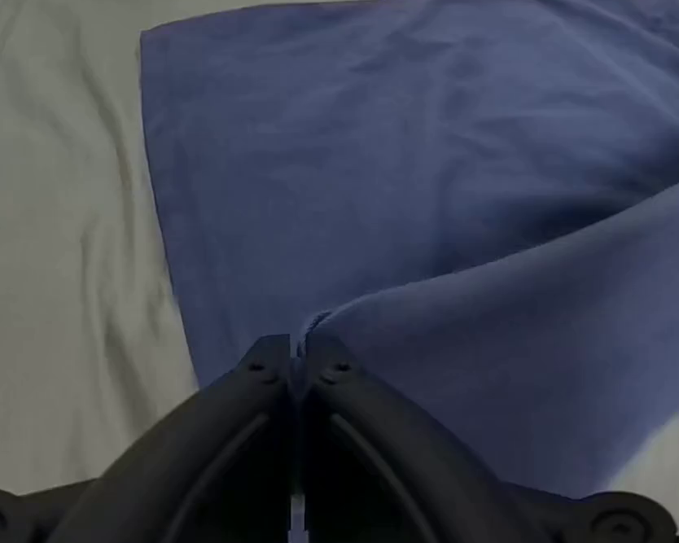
Estimate depth: point column 592, row 59. (Unit: inches)
12.4 in
Is point column 457, row 128 farther from the camera than point column 131, row 426?
Yes
Report the depth value at point column 89, row 227. (Unit: inches)
8.7 in
Which object has the greater depth, point column 51, row 162 or point column 598, row 71?
Point column 598, row 71
Give me the direct distance from point column 131, row 426 to point column 205, row 155. (Unit: inches)
5.9 in
At what distance from the camera does point column 205, row 155 appear? (Unit: inches)
9.8 in
